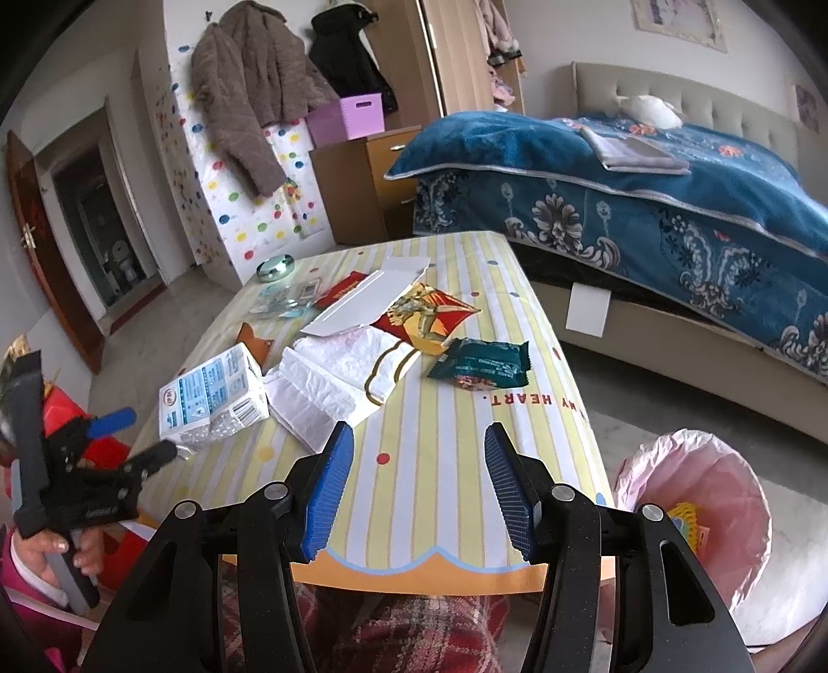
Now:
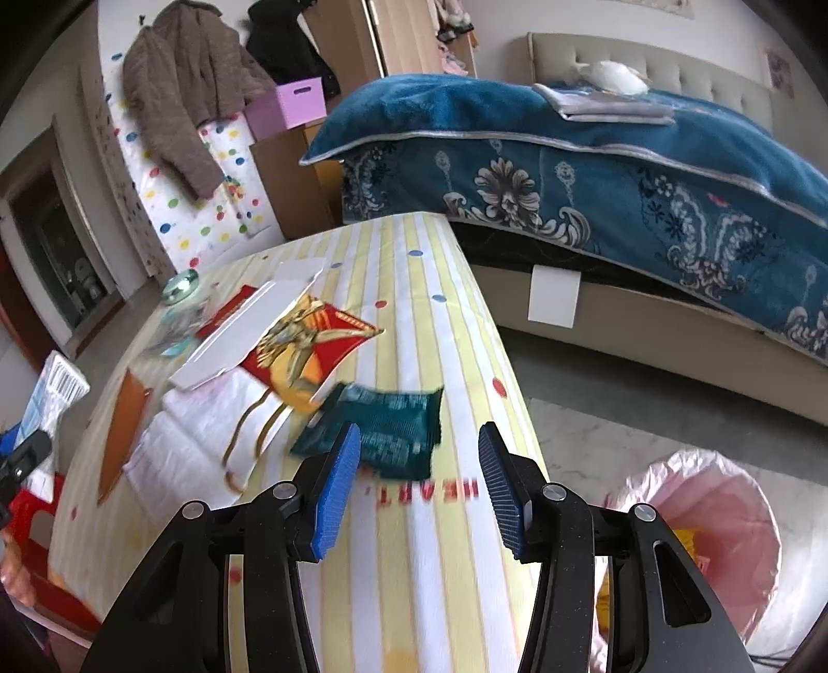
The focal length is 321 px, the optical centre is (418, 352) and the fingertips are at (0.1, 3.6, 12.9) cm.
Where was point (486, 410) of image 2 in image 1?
[551, 364]
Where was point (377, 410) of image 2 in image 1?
[492, 349]
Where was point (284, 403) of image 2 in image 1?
[415, 348]
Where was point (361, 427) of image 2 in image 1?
[483, 358]
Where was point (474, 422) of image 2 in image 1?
[545, 369]
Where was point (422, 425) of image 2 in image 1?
[519, 359]
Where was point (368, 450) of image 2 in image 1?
[490, 368]
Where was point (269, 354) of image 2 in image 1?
[400, 317]
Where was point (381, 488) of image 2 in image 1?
[493, 395]
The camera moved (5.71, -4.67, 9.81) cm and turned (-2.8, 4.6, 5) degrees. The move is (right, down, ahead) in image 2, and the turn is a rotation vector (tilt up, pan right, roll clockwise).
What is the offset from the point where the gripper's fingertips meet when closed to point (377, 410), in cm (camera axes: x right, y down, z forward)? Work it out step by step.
In image 1: (492, 349)
Lens distortion: small
With the camera's turn undone = (492, 349) rotated by (2.8, -4.6, -5) degrees = (464, 328)
Parallax in x = 464 - 377 = 87 px
Pixels from centre = 464 - 418 = 46 px
Depth = (focal length * move right - pixels from centre * move ahead) / parallax = (321 * 5.71 - 46 * 9.81) / 87 = (1832.91 - 451.26) / 87 = 1381.65 / 87 = 15.9 cm
Right of the camera = (x - centre x) * depth / focal length = (377 - 418) * 15.9 / 321 = -2.0 cm
Down from the camera = (y - centre y) * depth / focal length = (410 - 352) * 15.9 / 321 = 2.9 cm
Offset = (right, down, depth) - fingertips = (-2.0, 2.9, 15.9) - (0.1, 3.6, 12.9) = (-2.1, -0.7, 3.0) cm
Would closing now pinch that exact spot? no
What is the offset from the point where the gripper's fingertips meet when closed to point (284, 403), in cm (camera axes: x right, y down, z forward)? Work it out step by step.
In image 1: (415, 348)
Lens distortion: too large to triangulate
Estimated depth ~ 18.3 cm
Right of the camera ~ -8.2 cm
Down from the camera ~ 3.1 cm
Offset = (right, down, depth) - fingertips = (-8.2, 3.1, 18.3) - (0.1, 3.6, 12.9) = (-8.3, -0.5, 5.4) cm
Would closing now pinch that exact spot? no
